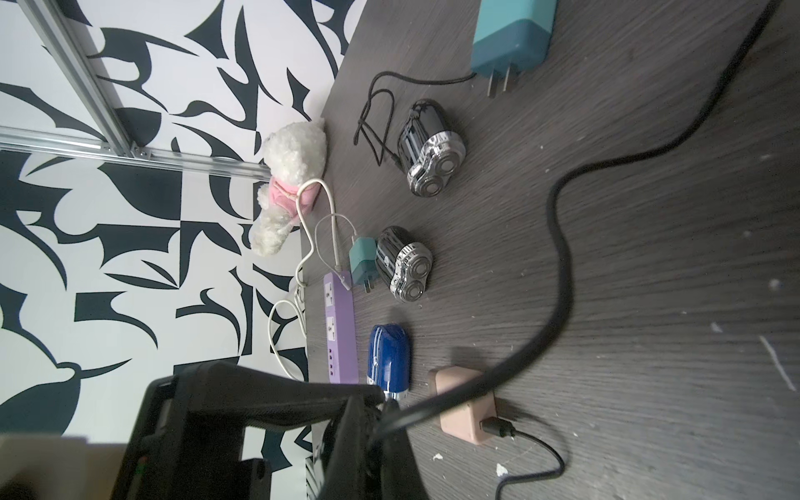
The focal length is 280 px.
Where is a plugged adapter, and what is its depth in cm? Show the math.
Position in the image: (362, 252)
Opposite edges: (361, 237), (366, 291)
Apparent span = √((366 - 361)² + (291 - 237)²) = 54 px
Physical span ≈ 6.7 cm
Depth = focal length × physical span / apparent span = 280 × 6.7 / 54 = 34.7 cm
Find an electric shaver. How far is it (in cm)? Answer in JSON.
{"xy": [404, 259], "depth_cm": 24.8}
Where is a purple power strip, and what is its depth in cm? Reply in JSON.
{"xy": [340, 316], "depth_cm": 42.4}
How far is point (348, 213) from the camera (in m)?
0.465
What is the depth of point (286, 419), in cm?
12.5
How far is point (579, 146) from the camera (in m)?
0.151
